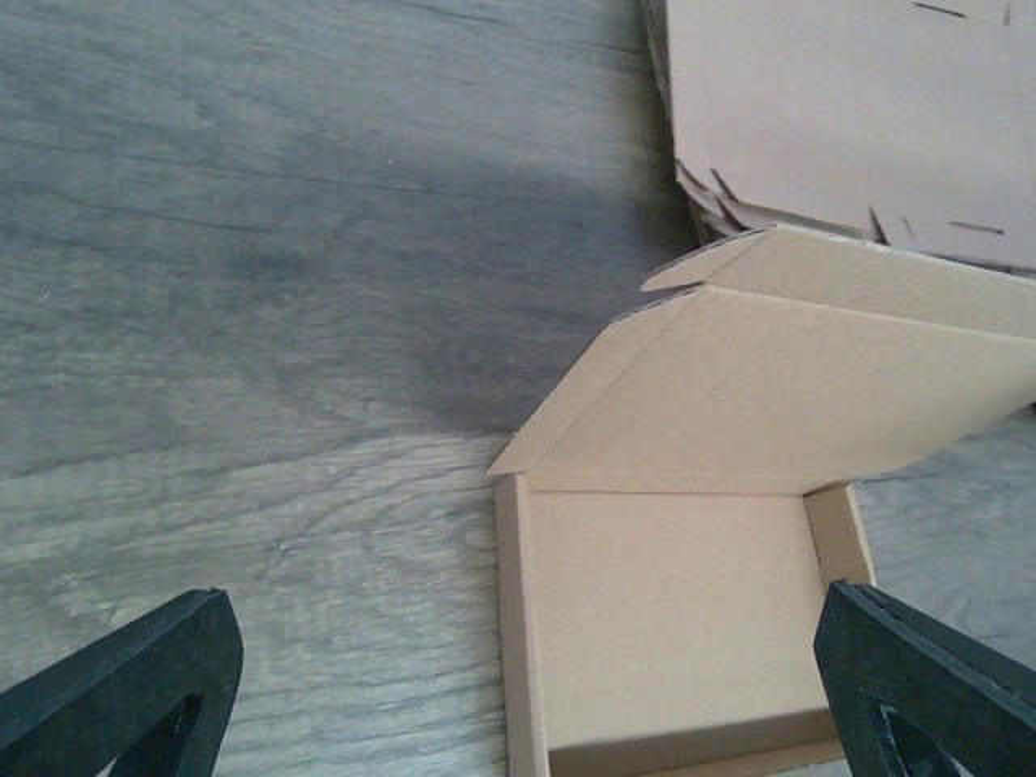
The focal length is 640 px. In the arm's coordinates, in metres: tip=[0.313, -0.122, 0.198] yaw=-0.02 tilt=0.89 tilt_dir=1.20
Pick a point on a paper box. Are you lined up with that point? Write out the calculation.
Paper box: pixel (677, 517)
Spot straight below the gripper: (349, 642)
Offset right in the picture ≈ 0.165 m
Offset up in the picture ≈ 0.062 m
Picture right, in the arm's axes = (cos(yaw), sin(yaw)) = (cos(-0.02), sin(-0.02)) = (1.000, -0.020)
Picture up, in the arm's axes = (-sin(yaw), cos(yaw)) = (0.020, 1.000)
Move = offset right × picture right + offset up × picture up = 0.165 × (1.000, -0.020) + 0.062 × (0.020, 1.000) = (0.166, 0.059) m
New position = tip + move = (0.313, -0.122) + (0.166, 0.059) = (0.479, -0.063) m
Length of the move = √(0.166² + 0.059²) = 0.176 m
Lined up (within 0.02 m)? 0.176 ≥ 0.02, so no
